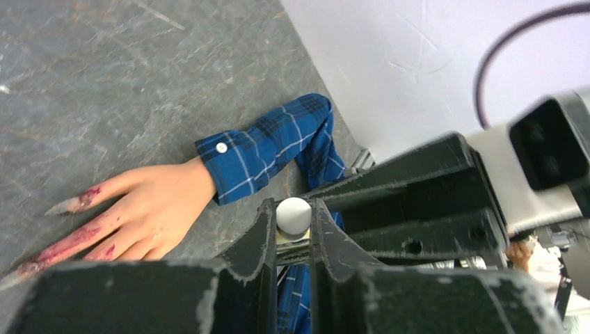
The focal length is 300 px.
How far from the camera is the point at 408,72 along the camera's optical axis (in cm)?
69.1

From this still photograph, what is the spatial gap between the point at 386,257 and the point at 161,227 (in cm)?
21.5

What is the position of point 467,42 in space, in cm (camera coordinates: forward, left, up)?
(61.8, -34.9, 25.9)

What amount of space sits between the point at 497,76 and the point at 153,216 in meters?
0.69

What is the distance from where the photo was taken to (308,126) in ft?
1.69

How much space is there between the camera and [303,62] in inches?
27.16

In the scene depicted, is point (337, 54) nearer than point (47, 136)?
No

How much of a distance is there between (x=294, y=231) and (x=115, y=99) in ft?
0.98

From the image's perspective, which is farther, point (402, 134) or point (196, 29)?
point (402, 134)

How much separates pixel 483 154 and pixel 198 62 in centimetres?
39.2

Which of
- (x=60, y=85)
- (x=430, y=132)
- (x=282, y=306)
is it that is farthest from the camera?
(x=430, y=132)

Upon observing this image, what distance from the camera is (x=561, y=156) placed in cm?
14.1

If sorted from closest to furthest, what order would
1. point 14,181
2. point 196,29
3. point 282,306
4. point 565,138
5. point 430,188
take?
point 565,138 → point 430,188 → point 14,181 → point 282,306 → point 196,29

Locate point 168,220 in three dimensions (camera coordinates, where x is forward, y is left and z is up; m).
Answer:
(0.289, 0.127, -0.051)

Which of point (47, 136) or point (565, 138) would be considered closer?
point (565, 138)

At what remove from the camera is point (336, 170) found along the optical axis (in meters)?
0.53

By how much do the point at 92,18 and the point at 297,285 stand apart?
41.1 centimetres

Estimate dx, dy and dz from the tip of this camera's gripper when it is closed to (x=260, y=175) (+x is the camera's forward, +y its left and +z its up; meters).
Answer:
(0.243, 0.049, 0.009)

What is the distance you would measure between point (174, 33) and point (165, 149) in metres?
0.18

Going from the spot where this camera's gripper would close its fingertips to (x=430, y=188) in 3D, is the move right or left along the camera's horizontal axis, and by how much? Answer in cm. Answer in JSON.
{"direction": "right", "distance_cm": 8.1}

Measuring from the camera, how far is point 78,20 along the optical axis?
1.048ft

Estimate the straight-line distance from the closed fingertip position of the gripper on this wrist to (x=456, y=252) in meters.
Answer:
0.09

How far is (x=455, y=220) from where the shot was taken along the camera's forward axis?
160 mm

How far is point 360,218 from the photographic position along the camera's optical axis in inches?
7.94

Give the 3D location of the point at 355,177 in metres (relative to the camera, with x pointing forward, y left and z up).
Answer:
(0.177, -0.033, -0.006)

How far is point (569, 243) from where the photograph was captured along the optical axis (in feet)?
2.83

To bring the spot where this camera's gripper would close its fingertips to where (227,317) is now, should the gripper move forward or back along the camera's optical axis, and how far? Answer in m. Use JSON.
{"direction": "back", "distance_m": 0.105}
